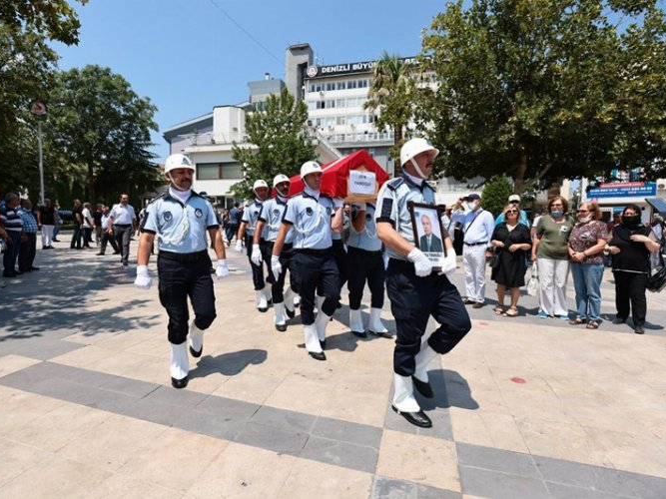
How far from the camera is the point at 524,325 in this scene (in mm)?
5906

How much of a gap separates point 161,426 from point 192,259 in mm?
1411

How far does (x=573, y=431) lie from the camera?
2.95 meters

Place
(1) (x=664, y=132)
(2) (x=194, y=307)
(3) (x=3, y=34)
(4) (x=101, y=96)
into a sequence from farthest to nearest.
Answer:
(4) (x=101, y=96) → (3) (x=3, y=34) → (1) (x=664, y=132) → (2) (x=194, y=307)

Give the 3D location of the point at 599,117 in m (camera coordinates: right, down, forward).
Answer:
(9.08, -4.51, 13.19)

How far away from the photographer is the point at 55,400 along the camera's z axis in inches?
127

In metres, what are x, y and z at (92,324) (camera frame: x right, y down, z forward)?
(-3.44, 1.08, 5.51)

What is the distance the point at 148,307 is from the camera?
21.4ft

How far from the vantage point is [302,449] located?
2628 millimetres

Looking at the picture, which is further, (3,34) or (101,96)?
(101,96)

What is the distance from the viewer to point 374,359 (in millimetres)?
4326

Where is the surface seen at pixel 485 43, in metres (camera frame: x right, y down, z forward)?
(5.62, -7.59, 14.23)

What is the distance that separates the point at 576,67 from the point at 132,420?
16.6 metres

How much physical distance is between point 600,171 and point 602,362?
1492 centimetres

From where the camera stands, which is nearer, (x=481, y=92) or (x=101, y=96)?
(x=481, y=92)

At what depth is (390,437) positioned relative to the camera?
2812mm

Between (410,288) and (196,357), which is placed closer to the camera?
(410,288)

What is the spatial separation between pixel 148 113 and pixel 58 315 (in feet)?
129

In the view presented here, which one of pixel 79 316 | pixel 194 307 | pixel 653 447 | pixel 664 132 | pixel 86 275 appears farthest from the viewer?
pixel 664 132

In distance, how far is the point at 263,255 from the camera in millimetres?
6367

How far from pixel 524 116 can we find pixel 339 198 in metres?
11.0

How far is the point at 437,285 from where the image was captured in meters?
3.13

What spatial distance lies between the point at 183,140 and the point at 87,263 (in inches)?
2017
